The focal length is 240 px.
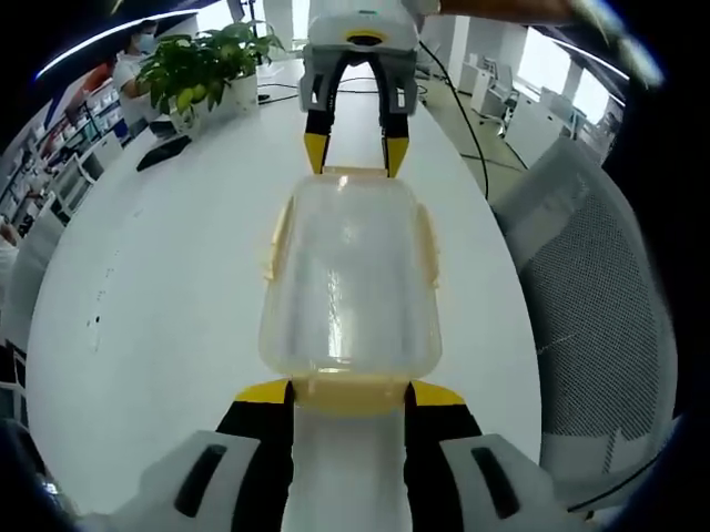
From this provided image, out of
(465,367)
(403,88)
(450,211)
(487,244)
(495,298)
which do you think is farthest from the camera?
(450,211)

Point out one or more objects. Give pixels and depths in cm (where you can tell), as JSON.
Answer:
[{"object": "black cable", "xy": [466, 112]}, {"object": "long white desk", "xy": [166, 288], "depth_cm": 22.0}, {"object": "clear plastic food container", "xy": [350, 277]}, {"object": "leafy potted plant", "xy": [205, 67]}]

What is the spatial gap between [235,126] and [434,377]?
0.624 metres

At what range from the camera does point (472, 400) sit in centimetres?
17.2

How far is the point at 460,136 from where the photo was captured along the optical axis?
2.146 metres

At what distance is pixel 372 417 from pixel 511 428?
0.146 metres

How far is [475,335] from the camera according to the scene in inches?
8.03

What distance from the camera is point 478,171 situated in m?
1.810

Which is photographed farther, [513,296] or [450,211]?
[450,211]

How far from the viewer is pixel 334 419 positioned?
166mm

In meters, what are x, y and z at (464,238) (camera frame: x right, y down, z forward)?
(0.139, -0.044, 0.264)

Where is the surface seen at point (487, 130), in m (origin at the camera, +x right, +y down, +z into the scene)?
(1.888, -2.007, 2.401)

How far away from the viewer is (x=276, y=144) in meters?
0.370

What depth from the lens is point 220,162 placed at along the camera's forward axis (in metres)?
0.349

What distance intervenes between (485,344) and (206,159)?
54.2 cm

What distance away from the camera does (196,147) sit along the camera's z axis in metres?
0.396

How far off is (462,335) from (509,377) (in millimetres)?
73

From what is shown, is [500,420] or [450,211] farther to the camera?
[450,211]
